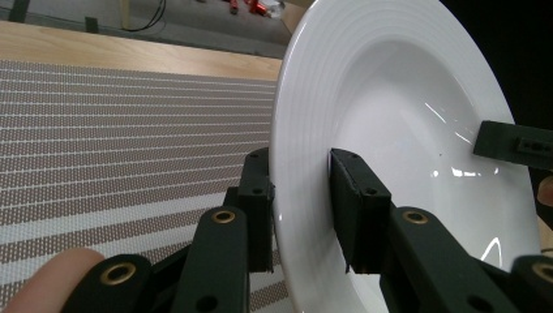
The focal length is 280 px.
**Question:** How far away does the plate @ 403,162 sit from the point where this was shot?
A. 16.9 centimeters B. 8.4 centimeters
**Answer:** A

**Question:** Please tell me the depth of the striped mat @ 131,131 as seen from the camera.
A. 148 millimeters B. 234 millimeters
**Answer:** B

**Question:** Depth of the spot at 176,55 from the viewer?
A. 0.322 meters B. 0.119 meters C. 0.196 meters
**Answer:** A

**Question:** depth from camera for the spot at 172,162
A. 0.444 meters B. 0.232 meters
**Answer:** B

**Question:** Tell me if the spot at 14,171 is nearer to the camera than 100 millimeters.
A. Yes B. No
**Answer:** B

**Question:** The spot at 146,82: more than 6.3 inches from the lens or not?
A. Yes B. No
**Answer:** A

